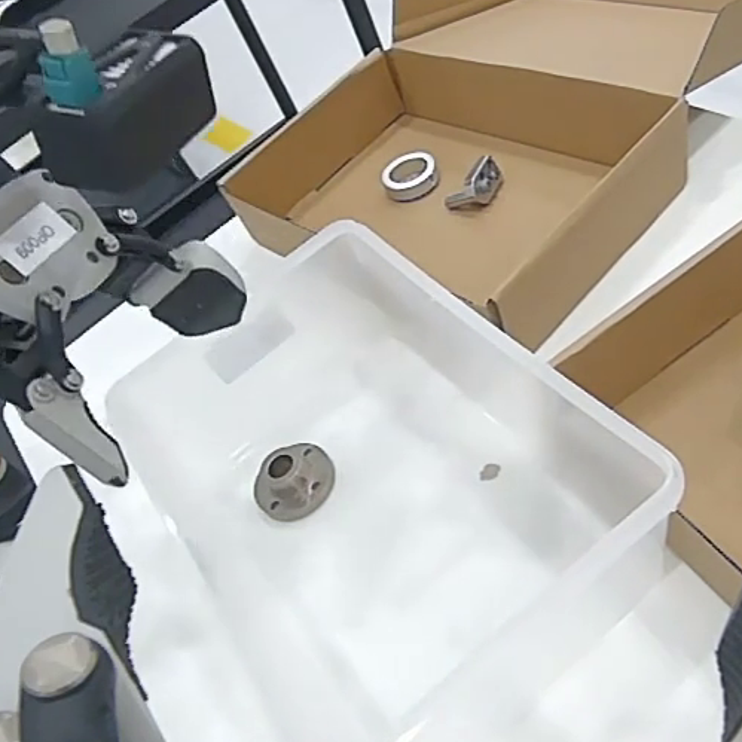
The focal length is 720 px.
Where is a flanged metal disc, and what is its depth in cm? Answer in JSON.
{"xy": [298, 478], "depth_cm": 44.7}
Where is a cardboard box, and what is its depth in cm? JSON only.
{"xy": [549, 52], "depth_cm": 58.6}
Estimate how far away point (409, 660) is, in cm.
37.9
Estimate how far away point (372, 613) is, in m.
0.400
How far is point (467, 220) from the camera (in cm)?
57.9
